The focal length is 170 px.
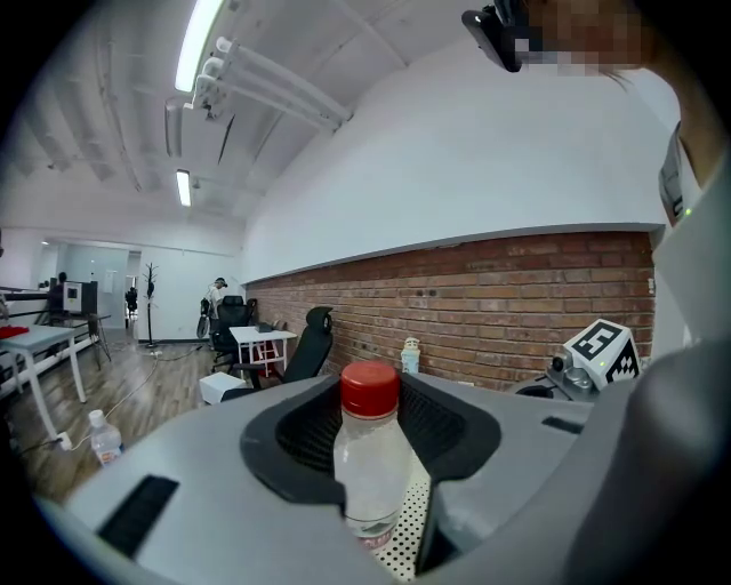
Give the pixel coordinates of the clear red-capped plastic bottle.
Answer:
(371,457)

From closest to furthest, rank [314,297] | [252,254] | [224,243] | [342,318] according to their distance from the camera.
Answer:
[342,318] → [314,297] → [252,254] → [224,243]

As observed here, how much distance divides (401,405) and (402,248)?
83.9 centimetres

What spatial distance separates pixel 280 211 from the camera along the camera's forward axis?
2040 millimetres

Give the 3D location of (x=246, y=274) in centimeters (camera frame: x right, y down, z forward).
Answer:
(-257.6, -33.2, 324.4)

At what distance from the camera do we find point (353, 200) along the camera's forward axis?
108.6cm

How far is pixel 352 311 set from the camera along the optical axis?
1.226 meters

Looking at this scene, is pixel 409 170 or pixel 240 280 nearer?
pixel 409 170

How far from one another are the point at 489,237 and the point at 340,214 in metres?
0.943

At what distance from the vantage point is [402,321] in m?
0.958

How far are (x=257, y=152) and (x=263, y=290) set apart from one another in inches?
85.91

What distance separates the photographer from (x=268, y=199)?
2532 millimetres

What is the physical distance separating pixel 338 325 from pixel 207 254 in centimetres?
421.2

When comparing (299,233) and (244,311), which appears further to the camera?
(244,311)

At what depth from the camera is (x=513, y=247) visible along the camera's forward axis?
23.69 inches

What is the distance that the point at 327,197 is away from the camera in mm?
1300

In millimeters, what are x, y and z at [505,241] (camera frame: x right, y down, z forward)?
(608, -214, 624)

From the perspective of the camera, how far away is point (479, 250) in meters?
0.703
